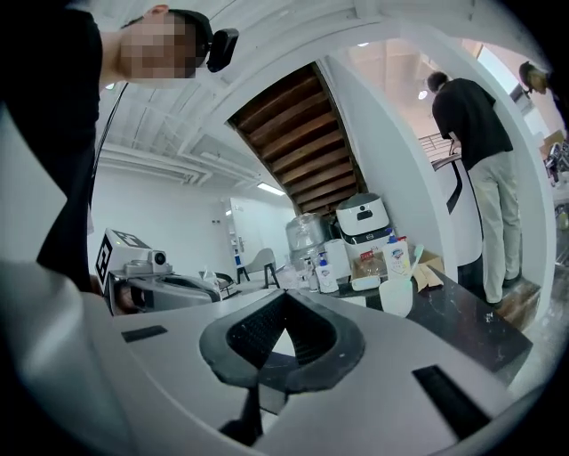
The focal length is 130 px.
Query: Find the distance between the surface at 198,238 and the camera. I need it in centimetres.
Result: 205 cm
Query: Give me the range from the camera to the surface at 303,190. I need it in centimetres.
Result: 248 cm
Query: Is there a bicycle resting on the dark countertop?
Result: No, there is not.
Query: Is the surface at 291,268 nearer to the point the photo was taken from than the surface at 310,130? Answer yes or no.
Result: Yes
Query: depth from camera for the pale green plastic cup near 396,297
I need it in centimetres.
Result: 23 cm
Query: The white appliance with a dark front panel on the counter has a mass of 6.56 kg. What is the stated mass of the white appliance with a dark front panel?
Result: 6.56 kg
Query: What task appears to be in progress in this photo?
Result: Someone appears to be using a gripper device to handle toiletry items on a counter.
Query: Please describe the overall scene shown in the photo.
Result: A wide-angle view from a gripper shows a bright, white-walled interior with the underside of a wooden staircase overhead. A dark countertop holds bottles, a cup and other household items, and a person wearing head-mounted equipment stands at the left. Another person in a dark shirt and light trousers stands at the right, facing away.
